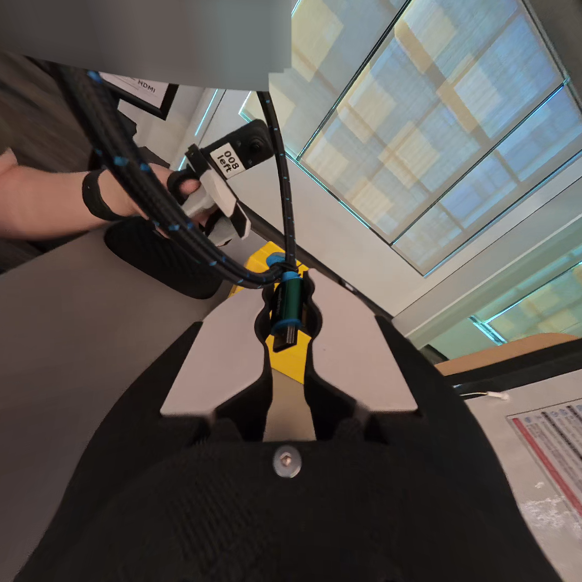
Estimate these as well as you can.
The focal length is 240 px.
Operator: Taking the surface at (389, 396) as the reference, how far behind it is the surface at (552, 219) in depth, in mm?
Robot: 2545 millimeters
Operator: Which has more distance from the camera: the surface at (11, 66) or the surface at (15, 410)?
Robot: the surface at (11, 66)
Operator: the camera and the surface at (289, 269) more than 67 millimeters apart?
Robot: yes
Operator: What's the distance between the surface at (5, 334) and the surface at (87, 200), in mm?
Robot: 169 millimeters
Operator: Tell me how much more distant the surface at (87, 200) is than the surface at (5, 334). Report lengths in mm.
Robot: 75 millimeters
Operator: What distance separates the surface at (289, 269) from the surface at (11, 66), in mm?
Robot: 3068 millimeters
